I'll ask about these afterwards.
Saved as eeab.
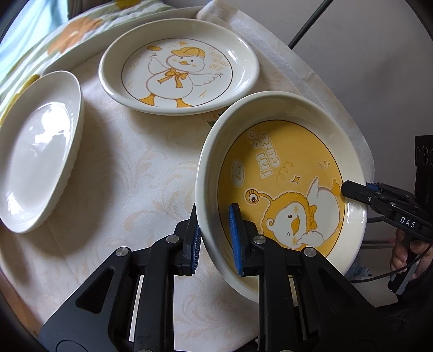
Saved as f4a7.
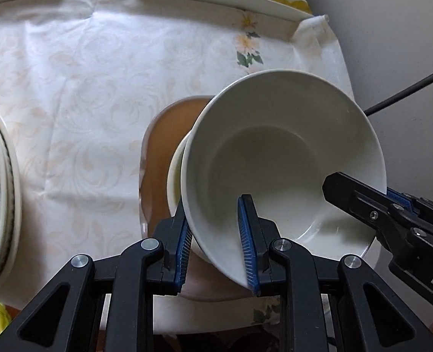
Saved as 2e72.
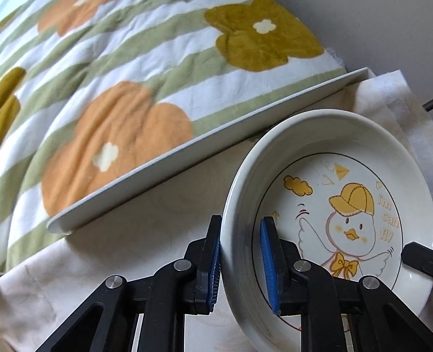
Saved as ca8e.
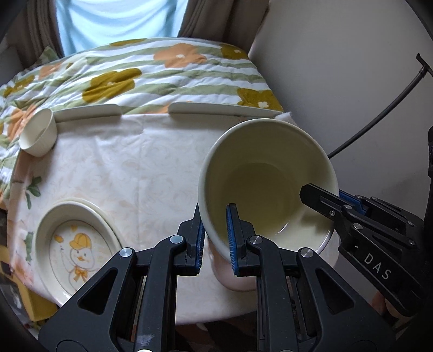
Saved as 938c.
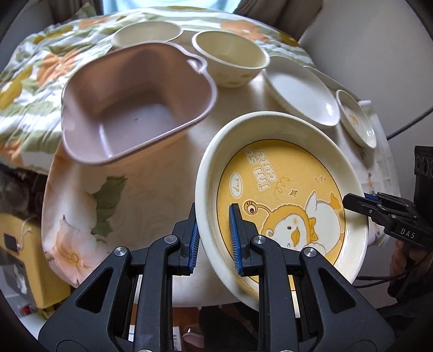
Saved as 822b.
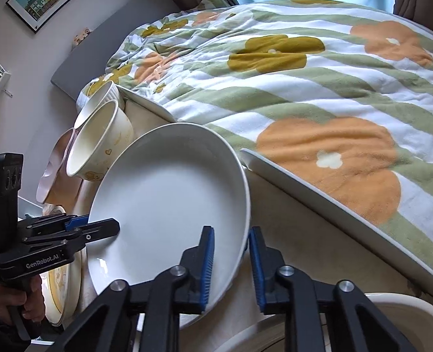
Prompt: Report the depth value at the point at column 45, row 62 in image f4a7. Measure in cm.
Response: The point at column 45, row 62 in image f4a7 sits about 18.3 centimetres away.

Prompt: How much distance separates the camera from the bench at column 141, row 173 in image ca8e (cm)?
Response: Looks like 25.6 centimetres.

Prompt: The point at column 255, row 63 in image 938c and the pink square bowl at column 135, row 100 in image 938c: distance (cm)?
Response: Somewhere around 18.3 centimetres.

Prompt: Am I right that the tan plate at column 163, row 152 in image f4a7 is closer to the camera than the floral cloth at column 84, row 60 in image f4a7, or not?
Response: Yes.

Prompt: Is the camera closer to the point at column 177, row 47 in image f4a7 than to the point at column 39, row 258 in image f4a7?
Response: No.

